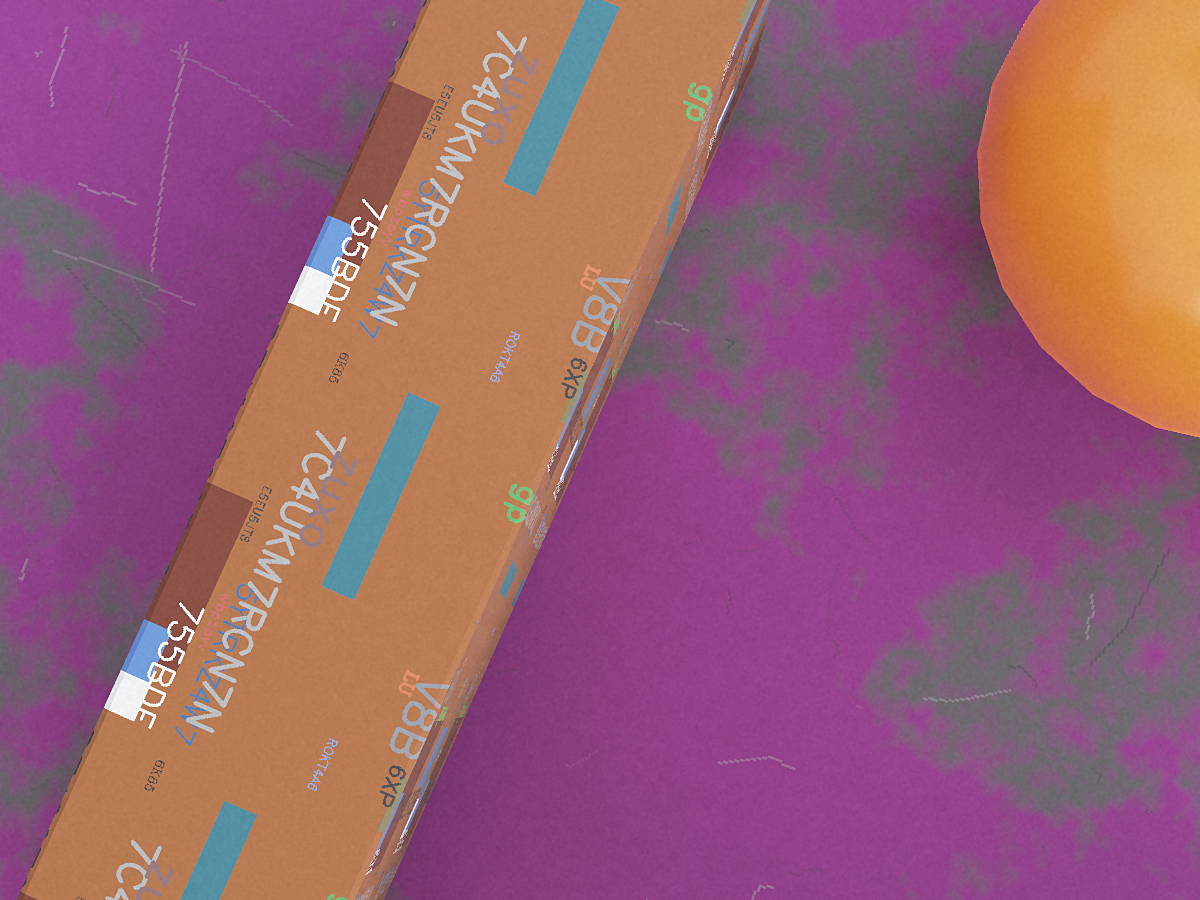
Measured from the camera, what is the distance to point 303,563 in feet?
1.219

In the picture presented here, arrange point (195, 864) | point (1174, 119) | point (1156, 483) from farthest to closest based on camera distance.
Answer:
point (1156, 483) > point (1174, 119) > point (195, 864)

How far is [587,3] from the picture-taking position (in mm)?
378

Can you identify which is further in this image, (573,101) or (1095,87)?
(1095,87)

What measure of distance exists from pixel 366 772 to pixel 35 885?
0.044 meters

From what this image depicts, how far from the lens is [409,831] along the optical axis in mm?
439

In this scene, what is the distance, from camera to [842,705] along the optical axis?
0.458m

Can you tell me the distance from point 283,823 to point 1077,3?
15.9cm

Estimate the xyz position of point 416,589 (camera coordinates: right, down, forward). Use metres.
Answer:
(-0.023, 0.018, 0.371)

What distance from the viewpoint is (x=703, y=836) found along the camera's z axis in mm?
456

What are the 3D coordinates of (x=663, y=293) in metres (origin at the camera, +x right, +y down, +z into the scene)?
(0.010, -0.025, 0.464)

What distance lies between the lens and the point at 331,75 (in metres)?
0.466

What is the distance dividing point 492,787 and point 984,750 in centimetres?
7.7

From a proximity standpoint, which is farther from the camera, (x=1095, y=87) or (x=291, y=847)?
(x=1095, y=87)

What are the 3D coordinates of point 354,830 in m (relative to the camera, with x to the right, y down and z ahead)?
(-0.031, 0.048, 0.369)

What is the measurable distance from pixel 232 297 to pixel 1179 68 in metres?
0.155

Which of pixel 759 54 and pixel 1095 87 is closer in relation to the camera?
pixel 1095 87

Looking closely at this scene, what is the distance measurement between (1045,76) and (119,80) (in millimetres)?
151

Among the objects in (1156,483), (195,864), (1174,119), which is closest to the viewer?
(195,864)

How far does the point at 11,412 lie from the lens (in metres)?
0.462

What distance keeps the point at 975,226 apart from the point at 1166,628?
0.231ft

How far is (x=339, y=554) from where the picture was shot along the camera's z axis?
0.372 m

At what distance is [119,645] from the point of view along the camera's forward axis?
459mm
